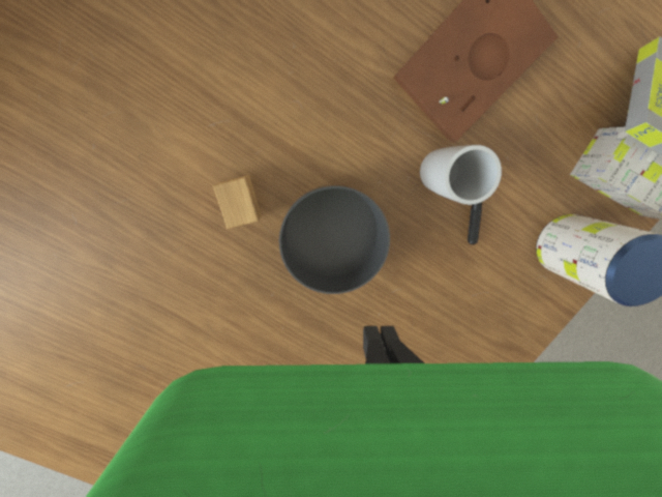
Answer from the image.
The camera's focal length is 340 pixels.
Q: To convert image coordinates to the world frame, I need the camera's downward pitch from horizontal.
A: Around 73 degrees
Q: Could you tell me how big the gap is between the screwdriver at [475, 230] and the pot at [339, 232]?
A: Around 10.9 cm
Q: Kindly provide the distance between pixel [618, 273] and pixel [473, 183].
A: Around 15.6 cm
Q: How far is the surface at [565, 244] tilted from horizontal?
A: Around 90 degrees
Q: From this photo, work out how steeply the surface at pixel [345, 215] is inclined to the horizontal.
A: Around 0 degrees
